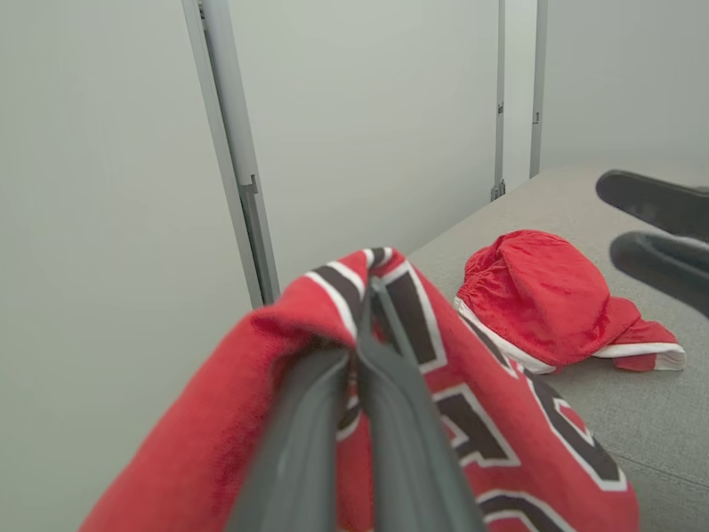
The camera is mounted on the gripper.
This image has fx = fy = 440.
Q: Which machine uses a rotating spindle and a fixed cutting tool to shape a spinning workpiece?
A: A lathe
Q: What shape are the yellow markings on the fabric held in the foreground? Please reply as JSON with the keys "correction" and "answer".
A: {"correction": "The markings are not yellow; they are dark with white outlines.", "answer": "They are shaped like block characters."}
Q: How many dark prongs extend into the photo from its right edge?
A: Two dark prongs extend into the photo from the right edge.
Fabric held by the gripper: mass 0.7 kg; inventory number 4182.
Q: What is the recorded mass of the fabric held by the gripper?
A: The recorded mass of the fabric is 0.7 kg.
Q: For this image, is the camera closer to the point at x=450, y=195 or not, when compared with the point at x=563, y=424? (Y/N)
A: N
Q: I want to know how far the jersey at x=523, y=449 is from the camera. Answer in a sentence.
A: From the lens, the jersey at x=523, y=449 is about 11.4 centimetres away.
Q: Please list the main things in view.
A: Lettered red fabric, white-trimmed red fabric item, gripper fingers, grey surface, pale panels
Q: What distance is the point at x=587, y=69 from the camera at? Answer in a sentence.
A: The camera sees the point at x=587, y=69 at a depth of 130.2 centimetres.
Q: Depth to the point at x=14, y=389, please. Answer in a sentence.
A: The depth of the point at x=14, y=389 is 55.7 centimetres.
